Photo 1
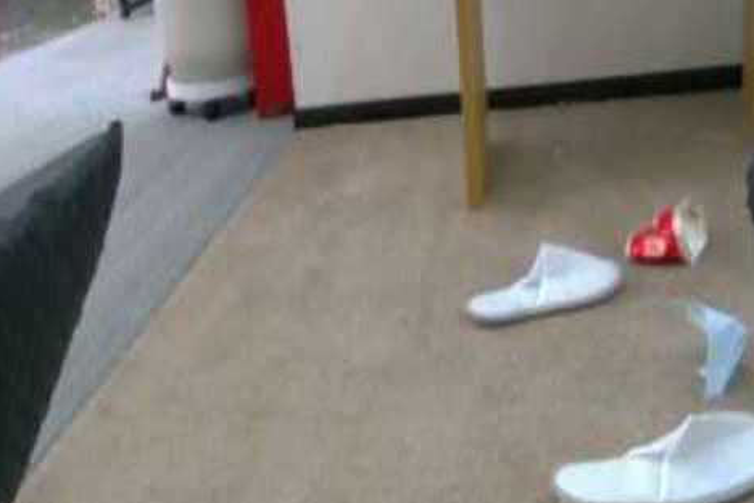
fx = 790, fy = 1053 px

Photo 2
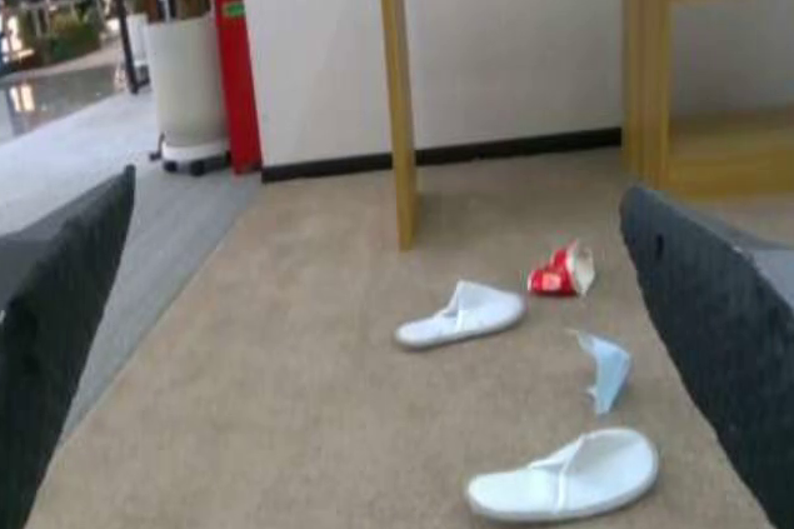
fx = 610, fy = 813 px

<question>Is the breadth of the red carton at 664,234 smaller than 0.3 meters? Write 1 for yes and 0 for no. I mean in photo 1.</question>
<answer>1</answer>
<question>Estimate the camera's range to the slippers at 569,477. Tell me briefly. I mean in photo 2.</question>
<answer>Looks like 0.77 meters.</answer>
